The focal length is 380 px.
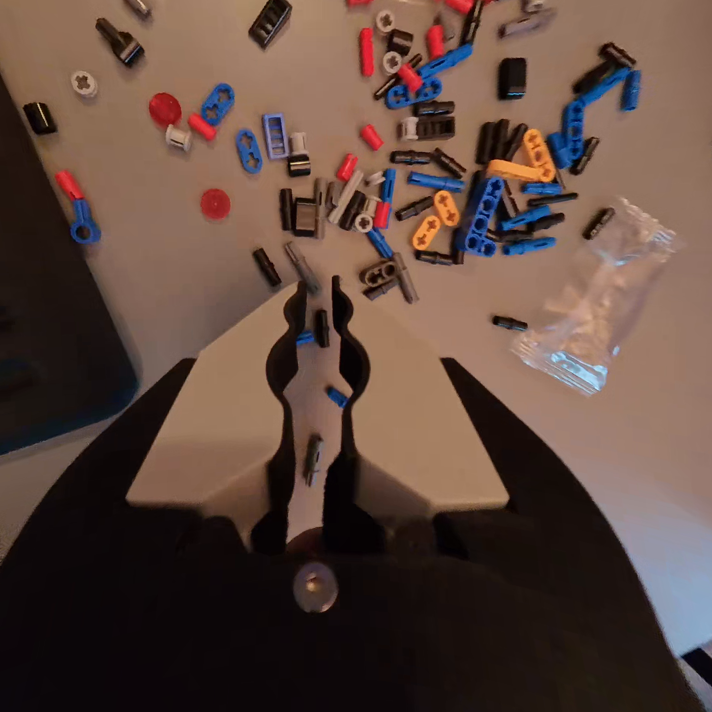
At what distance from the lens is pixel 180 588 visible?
0.163 feet

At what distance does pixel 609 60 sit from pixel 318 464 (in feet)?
0.706

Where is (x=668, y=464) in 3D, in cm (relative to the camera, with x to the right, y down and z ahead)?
(17.5, 5.9, 24.4)

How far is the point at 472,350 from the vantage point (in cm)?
19.0

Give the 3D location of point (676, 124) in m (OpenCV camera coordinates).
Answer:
(0.147, -0.109, 0.184)

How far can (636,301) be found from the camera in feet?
0.649

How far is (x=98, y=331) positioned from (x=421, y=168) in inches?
5.68

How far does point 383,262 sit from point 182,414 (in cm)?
10.8

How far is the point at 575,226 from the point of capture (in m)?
0.185

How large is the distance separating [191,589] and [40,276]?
0.122 m

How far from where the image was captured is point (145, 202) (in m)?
0.134

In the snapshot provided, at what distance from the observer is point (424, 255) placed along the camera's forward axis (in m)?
0.166

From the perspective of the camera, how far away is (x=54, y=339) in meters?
0.123

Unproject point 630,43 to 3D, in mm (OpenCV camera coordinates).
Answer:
(118, -137, 167)

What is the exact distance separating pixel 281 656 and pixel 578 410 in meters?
0.210

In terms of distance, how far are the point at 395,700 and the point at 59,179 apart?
16.4 cm

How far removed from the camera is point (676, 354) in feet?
0.731

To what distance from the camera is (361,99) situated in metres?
0.144
